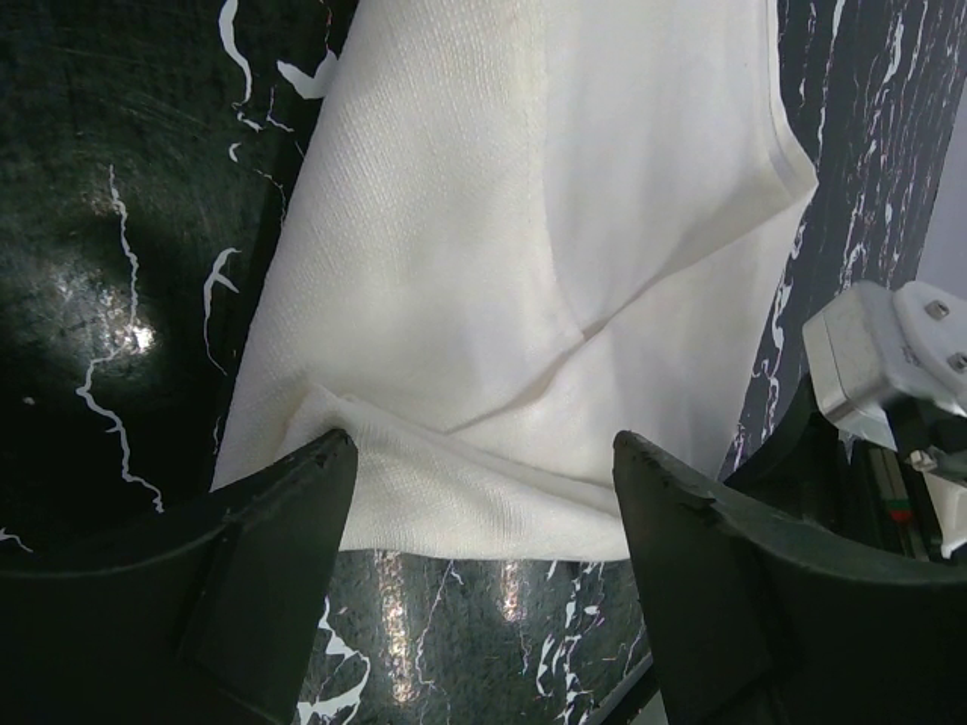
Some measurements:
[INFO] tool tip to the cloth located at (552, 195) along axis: 7.6 centimeters.
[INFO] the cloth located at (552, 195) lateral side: Right.
